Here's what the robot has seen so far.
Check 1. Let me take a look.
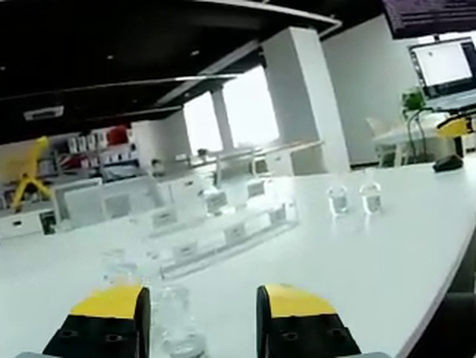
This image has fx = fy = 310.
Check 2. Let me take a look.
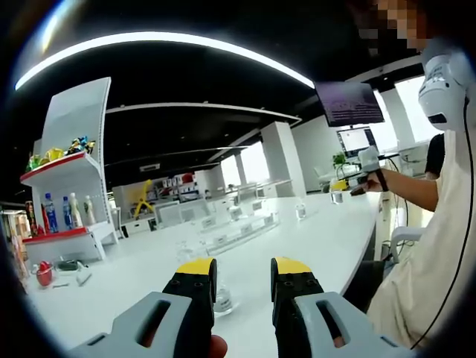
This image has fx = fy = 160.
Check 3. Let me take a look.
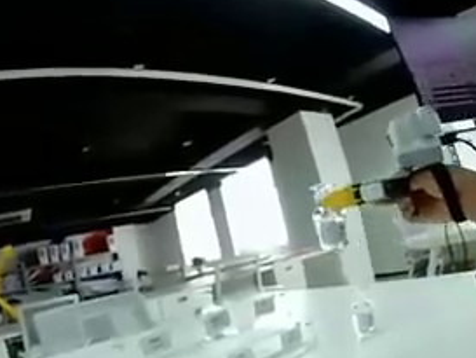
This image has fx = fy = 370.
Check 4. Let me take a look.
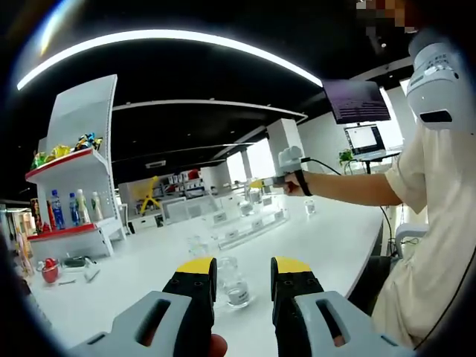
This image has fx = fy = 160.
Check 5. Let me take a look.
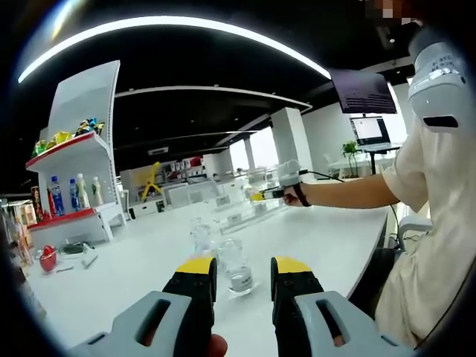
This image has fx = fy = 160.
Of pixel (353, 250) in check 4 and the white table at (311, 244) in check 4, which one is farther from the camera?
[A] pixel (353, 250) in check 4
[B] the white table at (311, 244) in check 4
[B] the white table at (311, 244) in check 4
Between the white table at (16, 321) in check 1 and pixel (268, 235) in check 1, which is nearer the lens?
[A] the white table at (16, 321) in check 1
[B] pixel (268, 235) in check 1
[A] the white table at (16, 321) in check 1
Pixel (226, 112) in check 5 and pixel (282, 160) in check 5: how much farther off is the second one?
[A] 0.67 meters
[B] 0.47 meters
[A] 0.67 meters
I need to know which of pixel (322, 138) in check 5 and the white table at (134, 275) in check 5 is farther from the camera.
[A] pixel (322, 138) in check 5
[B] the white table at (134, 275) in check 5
[A] pixel (322, 138) in check 5
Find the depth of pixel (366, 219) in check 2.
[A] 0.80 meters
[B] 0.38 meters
[B] 0.38 meters
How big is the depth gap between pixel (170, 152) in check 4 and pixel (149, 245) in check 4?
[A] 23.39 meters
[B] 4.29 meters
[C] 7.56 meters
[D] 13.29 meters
[B] 4.29 meters
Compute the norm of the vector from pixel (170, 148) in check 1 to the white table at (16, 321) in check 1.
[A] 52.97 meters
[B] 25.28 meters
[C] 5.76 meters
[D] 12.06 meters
[C] 5.76 meters
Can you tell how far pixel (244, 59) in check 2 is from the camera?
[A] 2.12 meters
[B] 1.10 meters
[A] 2.12 meters
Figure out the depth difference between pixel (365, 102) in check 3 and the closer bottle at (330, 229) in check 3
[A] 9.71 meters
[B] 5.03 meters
[B] 5.03 meters
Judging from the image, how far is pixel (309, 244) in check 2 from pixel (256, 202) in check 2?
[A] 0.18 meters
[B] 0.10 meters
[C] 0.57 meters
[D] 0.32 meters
[D] 0.32 meters
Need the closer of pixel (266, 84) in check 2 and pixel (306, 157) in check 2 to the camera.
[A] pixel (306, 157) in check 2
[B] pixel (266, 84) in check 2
[B] pixel (266, 84) in check 2
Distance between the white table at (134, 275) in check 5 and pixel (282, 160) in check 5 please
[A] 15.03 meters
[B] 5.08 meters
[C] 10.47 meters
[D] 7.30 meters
[B] 5.08 meters
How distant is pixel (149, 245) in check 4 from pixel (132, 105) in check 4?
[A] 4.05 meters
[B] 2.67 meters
[B] 2.67 meters
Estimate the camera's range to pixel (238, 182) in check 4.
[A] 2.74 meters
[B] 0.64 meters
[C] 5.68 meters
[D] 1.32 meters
[C] 5.68 meters
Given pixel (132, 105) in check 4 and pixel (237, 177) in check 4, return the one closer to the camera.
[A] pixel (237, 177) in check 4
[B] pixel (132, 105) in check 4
[B] pixel (132, 105) in check 4
